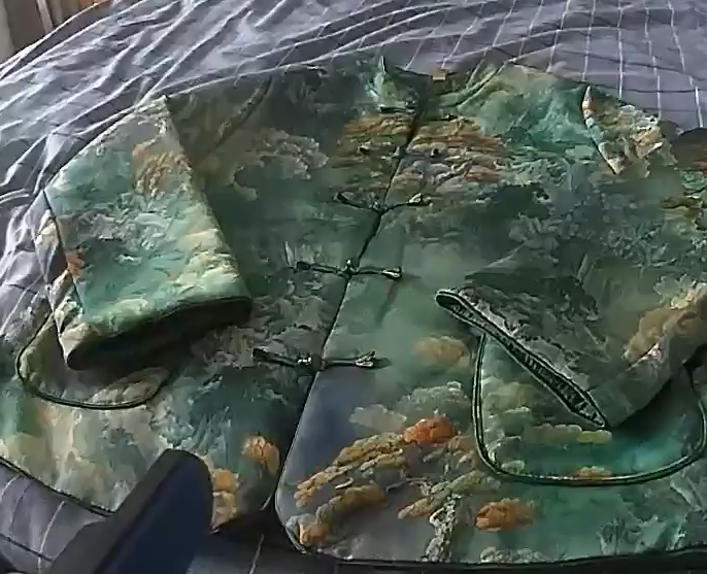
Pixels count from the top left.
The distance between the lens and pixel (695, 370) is 34.3cm.
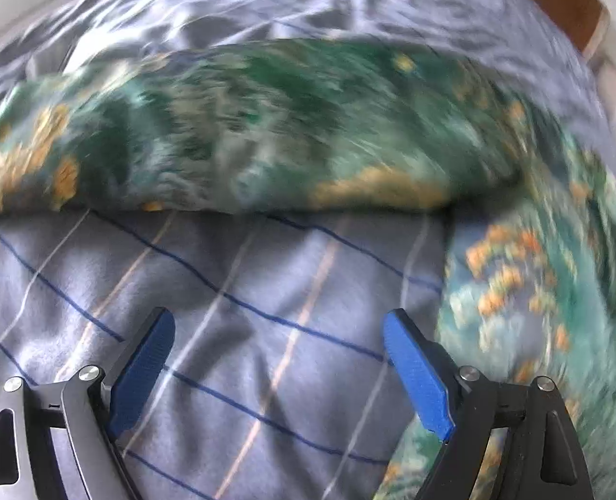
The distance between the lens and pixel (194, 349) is 13.0cm.
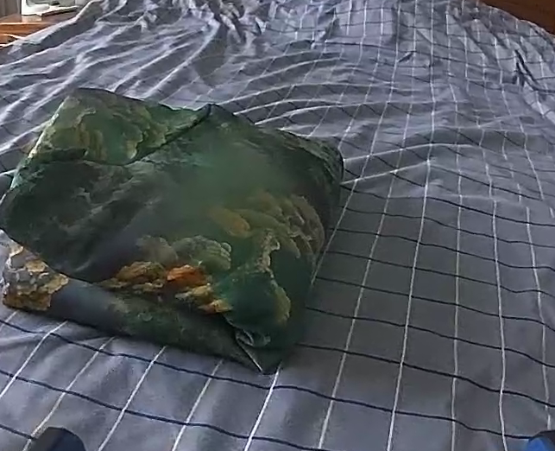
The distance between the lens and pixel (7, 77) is 97.4cm.
